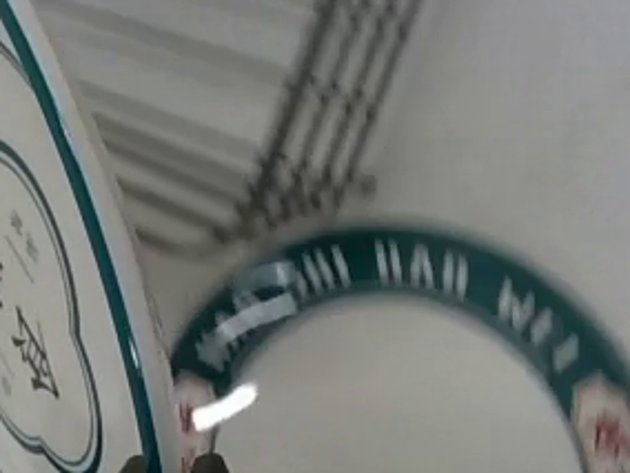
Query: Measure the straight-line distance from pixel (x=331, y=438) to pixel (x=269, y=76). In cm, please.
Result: 15.0
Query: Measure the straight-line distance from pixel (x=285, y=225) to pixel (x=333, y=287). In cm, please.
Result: 4.4
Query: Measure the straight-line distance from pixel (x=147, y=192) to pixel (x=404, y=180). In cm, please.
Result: 12.1
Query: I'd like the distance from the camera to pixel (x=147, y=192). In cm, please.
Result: 39.6
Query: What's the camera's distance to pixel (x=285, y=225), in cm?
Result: 36.5
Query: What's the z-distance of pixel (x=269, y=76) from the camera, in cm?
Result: 37.3
